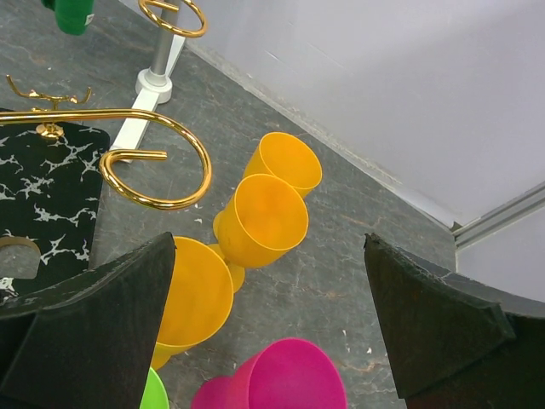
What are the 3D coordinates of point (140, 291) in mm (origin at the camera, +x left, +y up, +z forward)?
(44, -29, 111)

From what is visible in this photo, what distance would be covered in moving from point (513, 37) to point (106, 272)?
0.660 meters

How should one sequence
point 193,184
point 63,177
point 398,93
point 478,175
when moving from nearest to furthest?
point 63,177
point 193,184
point 398,93
point 478,175

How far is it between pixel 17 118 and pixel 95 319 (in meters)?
0.094

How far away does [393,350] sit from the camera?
116 mm

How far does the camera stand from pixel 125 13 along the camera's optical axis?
26.23 inches

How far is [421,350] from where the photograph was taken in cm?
9.5

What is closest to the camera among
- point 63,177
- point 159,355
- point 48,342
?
point 48,342

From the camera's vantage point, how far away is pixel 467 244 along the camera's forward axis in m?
0.774

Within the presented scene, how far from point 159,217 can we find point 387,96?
0.473 m

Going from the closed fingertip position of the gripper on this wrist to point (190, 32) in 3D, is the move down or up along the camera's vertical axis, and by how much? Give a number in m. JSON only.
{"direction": "up", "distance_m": 0.138}

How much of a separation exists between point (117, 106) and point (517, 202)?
0.792 m

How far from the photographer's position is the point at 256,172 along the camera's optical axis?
369 millimetres

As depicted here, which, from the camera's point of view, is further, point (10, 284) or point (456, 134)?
point (456, 134)

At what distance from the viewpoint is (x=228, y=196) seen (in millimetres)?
527

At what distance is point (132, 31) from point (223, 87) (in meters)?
0.202

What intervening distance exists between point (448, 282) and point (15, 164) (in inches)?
18.09

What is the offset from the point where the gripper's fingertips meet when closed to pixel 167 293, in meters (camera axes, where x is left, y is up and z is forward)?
(0.042, -0.020, -0.011)

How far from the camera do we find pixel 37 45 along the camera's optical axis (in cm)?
51.7

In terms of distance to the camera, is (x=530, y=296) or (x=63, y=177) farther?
(x=530, y=296)

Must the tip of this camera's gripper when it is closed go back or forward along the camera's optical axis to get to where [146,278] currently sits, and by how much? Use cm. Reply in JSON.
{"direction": "back", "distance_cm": 3.4}

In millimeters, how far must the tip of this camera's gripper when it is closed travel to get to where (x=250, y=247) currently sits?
162

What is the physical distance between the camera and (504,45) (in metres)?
0.525

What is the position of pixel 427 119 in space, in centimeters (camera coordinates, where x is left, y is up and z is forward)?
(-30.2, 16.7, 64.2)

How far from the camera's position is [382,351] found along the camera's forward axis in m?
0.499

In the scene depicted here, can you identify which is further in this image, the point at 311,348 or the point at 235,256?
the point at 235,256

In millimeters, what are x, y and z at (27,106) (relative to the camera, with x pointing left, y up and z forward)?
(336, 137, 452)
